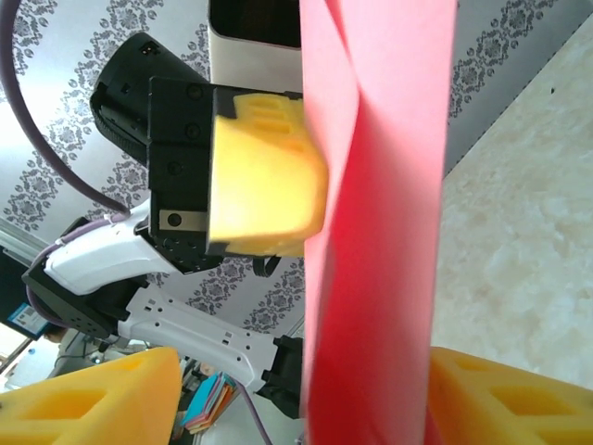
Tell me how far it is between pixel (145, 304) and pixel (550, 14). I need it in mm.
=> approx. 805 mm
Given pixel (145, 304) and pixel (71, 58), return the one farther from the camera.
=> pixel (71, 58)
whats closer to the camera pixel (235, 194) or pixel (57, 123)
=> pixel (235, 194)
Range to pixel (468, 309)? I need it in mm.
=> approx. 446 mm
What's the depth to pixel (184, 422)? I need it in mm.
=> approx. 911 mm
